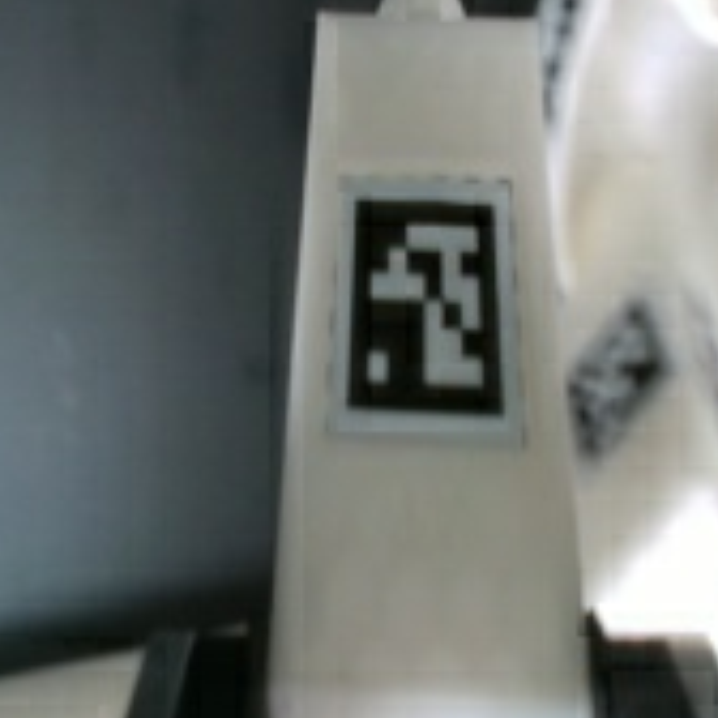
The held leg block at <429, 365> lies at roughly 83 mm from the camera.
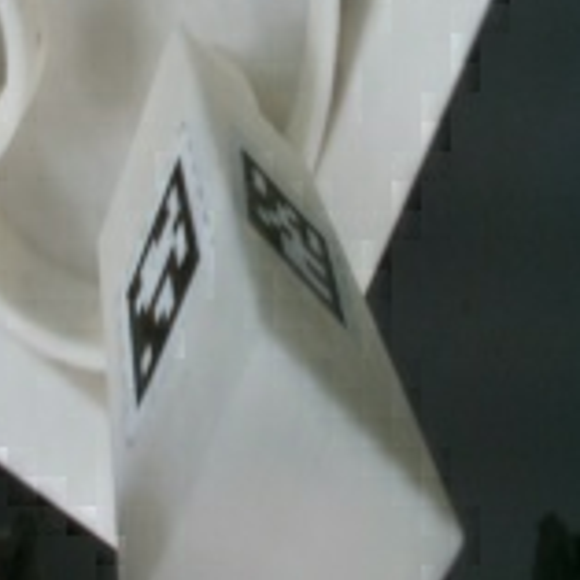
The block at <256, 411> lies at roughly 76 mm from the camera.
